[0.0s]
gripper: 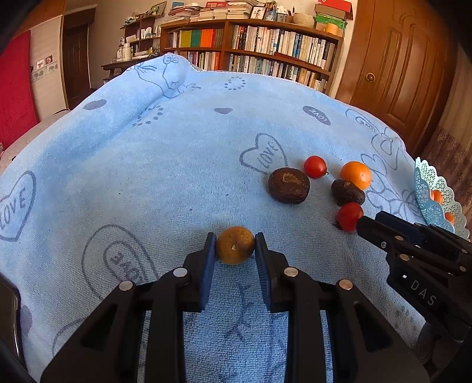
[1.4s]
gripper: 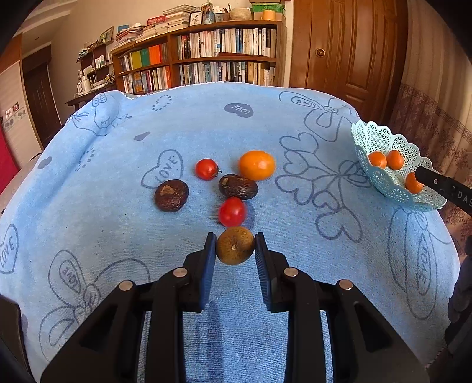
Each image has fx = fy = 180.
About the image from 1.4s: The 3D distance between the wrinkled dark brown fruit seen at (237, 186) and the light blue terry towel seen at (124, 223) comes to 13 centimeters.
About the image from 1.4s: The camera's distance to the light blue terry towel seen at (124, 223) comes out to 17 centimeters.
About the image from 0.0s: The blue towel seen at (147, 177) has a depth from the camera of 16 centimeters.
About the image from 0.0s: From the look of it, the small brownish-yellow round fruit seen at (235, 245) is 11 centimeters from the camera.
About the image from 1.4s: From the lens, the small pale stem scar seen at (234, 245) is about 11 centimeters away.
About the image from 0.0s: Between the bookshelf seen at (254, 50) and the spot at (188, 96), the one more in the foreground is the spot at (188, 96).
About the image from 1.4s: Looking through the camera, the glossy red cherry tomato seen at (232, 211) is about 17 centimeters away.
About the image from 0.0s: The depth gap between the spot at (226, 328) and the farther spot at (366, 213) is 8 centimeters.
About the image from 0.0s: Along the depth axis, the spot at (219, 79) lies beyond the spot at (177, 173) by 21 centimeters.
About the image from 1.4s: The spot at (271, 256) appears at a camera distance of 9 centimeters.
